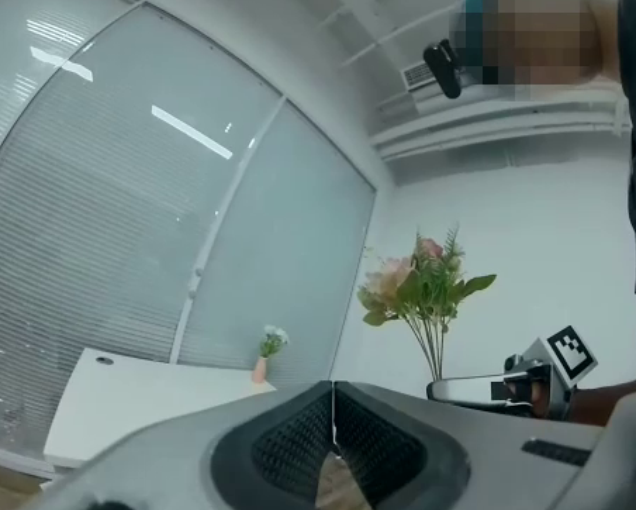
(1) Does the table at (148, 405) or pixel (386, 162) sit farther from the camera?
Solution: Pixel (386, 162)
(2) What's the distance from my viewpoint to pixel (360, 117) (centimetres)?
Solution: About 175.0 centimetres
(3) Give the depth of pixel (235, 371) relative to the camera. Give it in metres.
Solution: About 0.941 metres
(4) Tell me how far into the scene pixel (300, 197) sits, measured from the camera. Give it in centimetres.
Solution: About 129.2 centimetres
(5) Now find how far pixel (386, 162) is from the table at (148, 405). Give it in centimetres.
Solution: About 235.0 centimetres
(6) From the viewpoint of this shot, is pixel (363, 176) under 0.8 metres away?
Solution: Nope
